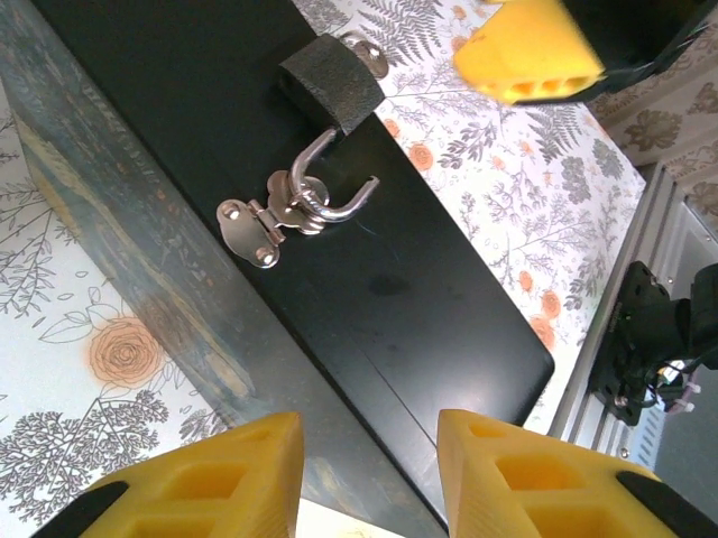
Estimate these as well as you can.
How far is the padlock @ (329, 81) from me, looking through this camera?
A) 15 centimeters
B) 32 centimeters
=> A)
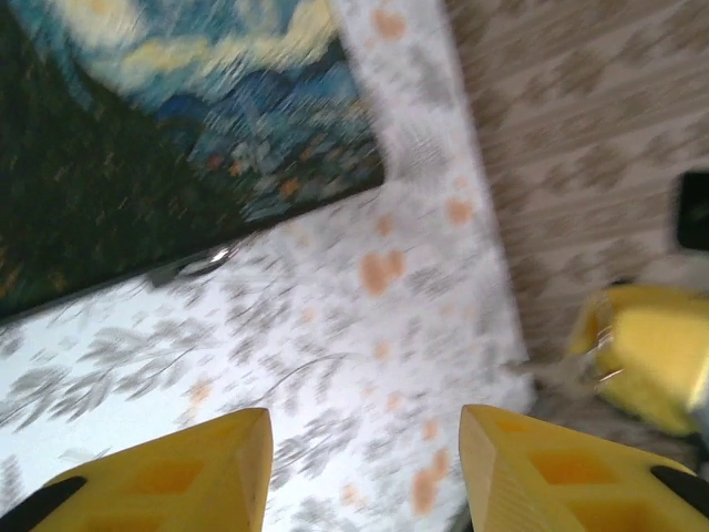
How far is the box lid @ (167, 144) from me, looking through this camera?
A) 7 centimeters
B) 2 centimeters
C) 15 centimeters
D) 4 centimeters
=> C)
